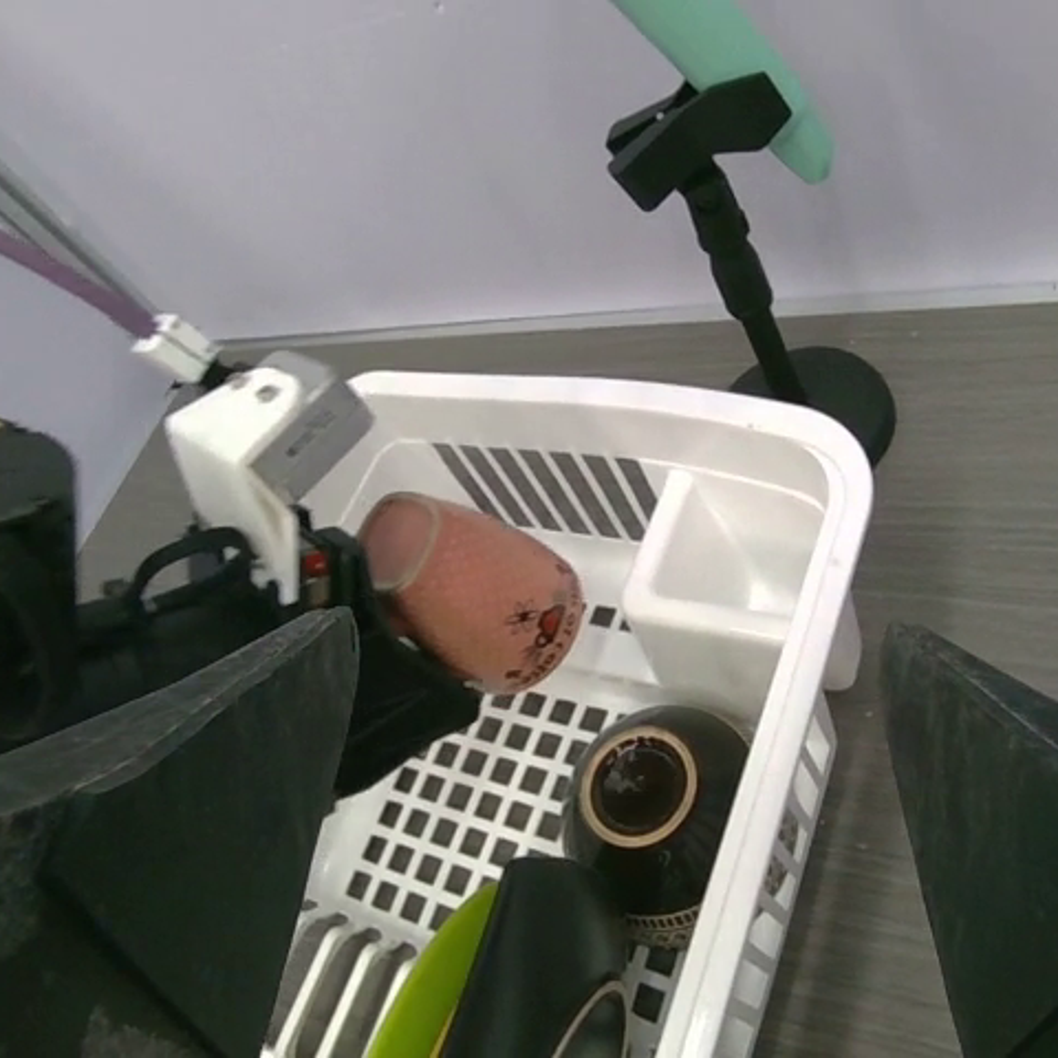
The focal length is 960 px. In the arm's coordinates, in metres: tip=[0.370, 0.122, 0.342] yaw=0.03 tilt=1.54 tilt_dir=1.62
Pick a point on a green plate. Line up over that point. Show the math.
Green plate: pixel (426, 1001)
Going straight down, the gripper lands at: (921, 1018)
Gap right in the image ~ -0.154 m
Gap up in the image ~ -0.006 m
Image right, in the arm's axes = (cos(yaw), sin(yaw)) = (cos(0.03), sin(0.03)) = (1.000, 0.030)
Image up, in the arm's axes = (-sin(yaw), cos(yaw)) = (-0.030, 1.000)
Move = gap right * image right + gap up * image up = -0.154 * (1.000, 0.030) + (-0.006) * (-0.030, 1.000) = (-0.154, -0.011) m
Goal = tip + move = (0.370, 0.122) + (-0.154, -0.011) = (0.216, 0.111) m
Distance to move = sqrt((-0.154)**2 + (-0.011)**2) = 0.154 m
Already lined up (within 0.02 m)? 0.154 >= 0.02, so no
